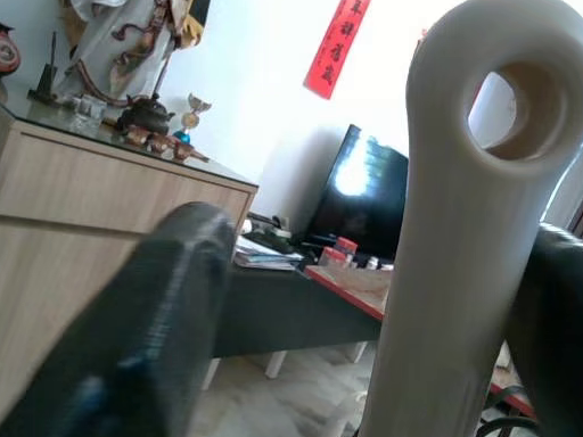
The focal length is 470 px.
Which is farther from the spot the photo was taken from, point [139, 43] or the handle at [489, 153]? Point [139, 43] lies farther out.
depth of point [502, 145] Maybe 7.5 cm.
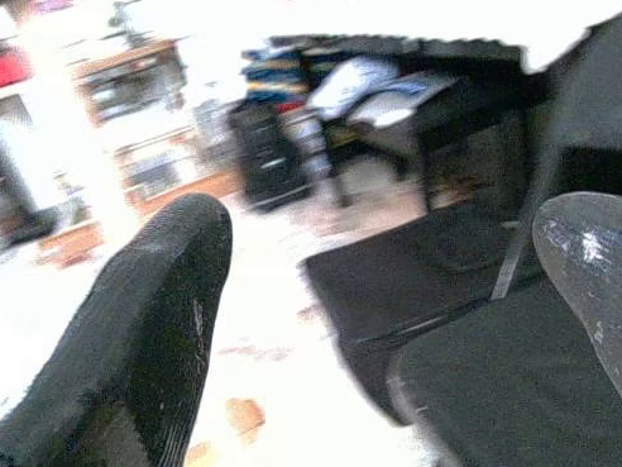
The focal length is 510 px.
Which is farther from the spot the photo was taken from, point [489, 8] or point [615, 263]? Point [489, 8] lies farther out.
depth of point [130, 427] Maybe 6.4 cm.
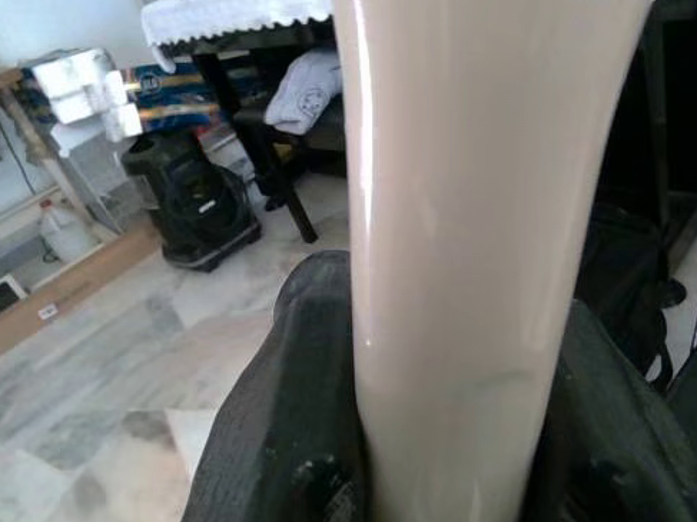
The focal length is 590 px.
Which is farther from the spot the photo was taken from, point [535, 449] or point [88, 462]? Point [88, 462] lies farther out.
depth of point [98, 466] Maybe 124.9 cm.
